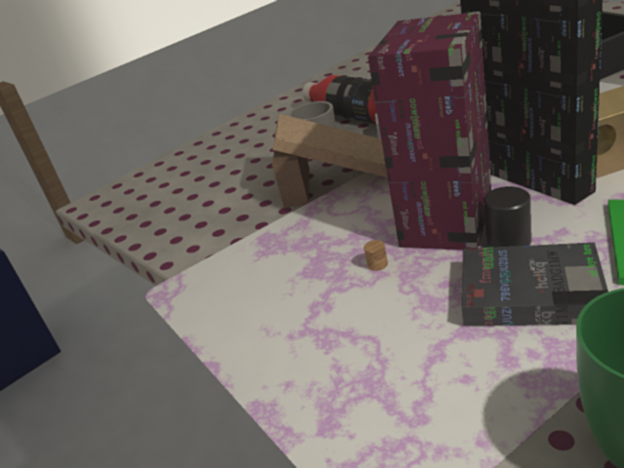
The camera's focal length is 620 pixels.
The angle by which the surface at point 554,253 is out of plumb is 90 degrees.
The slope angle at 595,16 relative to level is 90 degrees.
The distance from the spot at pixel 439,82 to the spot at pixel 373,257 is 18cm.
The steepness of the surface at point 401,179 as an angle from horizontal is 90 degrees.
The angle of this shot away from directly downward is 58 degrees.
